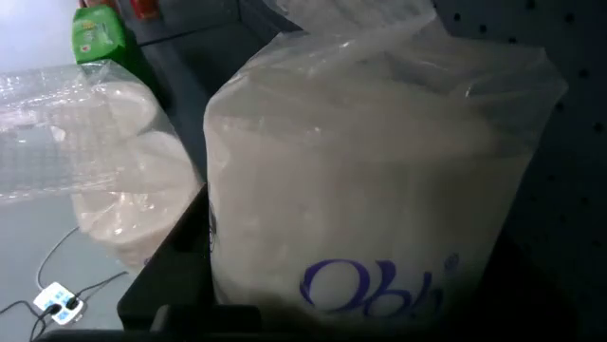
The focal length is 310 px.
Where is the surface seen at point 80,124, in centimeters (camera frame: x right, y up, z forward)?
(-14.5, 2.9, 20.7)

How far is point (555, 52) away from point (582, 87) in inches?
1.21

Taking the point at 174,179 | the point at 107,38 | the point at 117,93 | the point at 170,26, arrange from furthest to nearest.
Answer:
the point at 170,26, the point at 107,38, the point at 117,93, the point at 174,179

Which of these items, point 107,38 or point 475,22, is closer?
point 475,22

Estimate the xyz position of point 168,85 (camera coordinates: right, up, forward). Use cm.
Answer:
(-23.5, 14.8, 55.9)

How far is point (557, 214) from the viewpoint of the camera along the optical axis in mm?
257

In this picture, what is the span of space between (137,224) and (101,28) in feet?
1.485

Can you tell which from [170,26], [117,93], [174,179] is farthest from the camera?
[170,26]

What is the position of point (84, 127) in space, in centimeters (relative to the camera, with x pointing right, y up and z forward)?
(-14.1, 2.7, 20.6)

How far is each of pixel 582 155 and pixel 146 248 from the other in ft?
0.983

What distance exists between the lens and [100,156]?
189mm

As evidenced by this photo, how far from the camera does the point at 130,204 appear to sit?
0.555 ft

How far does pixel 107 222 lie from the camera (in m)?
0.163

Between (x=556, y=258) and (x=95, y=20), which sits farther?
(x=95, y=20)

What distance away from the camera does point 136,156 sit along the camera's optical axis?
0.195 meters

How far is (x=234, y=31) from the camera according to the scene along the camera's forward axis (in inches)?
27.14

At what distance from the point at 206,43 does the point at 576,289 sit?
2.260 feet

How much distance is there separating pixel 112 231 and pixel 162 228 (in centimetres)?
2.4

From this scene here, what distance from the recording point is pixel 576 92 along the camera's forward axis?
0.724 ft

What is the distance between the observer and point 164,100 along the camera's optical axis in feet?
1.735

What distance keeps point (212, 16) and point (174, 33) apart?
0.110 meters

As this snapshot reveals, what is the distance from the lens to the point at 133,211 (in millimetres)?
167
